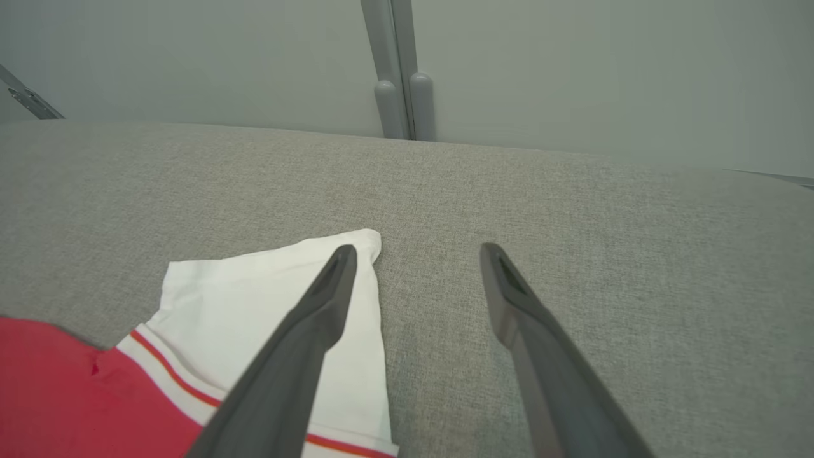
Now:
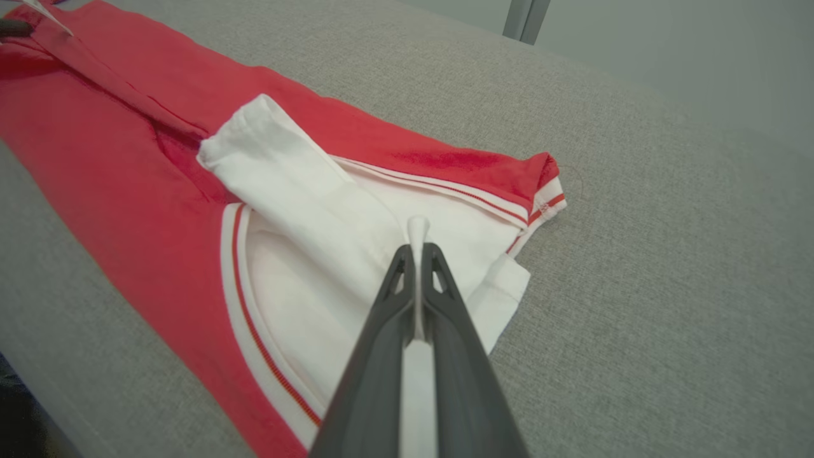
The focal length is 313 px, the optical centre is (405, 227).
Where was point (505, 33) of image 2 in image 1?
[378, 71]
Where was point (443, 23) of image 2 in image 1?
[246, 187]
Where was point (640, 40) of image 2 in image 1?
[532, 34]
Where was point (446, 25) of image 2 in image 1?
[250, 189]
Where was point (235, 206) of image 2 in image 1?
moved
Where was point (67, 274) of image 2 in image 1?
out of view
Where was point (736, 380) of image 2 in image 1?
out of view
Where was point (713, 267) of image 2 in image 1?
out of view
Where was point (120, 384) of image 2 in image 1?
out of view
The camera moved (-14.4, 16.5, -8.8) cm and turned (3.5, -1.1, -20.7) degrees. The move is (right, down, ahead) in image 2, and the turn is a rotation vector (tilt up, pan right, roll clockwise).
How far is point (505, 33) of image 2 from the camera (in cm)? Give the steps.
In image 1: (378, 71)
Lens distortion: small
With the camera's turn undone = (378, 71) rotated by (-3.5, 1.1, 20.7) degrees = (437, 95)
Shift in x = 437 - 505 = -68 px
Pixels from centre = 437 - 405 = 32 px
Depth = (focal length * move right - pixels from centre * move ahead) / shift = (313 * (-14.4) - 32 * (-8.8)) / (-68) = (-4507.2 - (-281.6)) / (-68) = -4225.6 / (-68) = 62.1 cm
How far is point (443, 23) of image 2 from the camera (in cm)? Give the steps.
In image 1: (246, 187)
Lens distortion: small
With the camera's turn undone = (246, 187) rotated by (-3.5, 1.1, 20.7) degrees = (276, 155)
Shift in x = 276 - 443 = -167 px
Pixels from centre = 276 - 405 = -129 px
Depth = (focal length * move right - pixels from centre * move ahead) / shift = (313 * (-14.4) - (-129) * (-8.8)) / (-167) = (-4507.2 - 1135.2) / (-167) = -5642.4 / (-167) = 33.8 cm
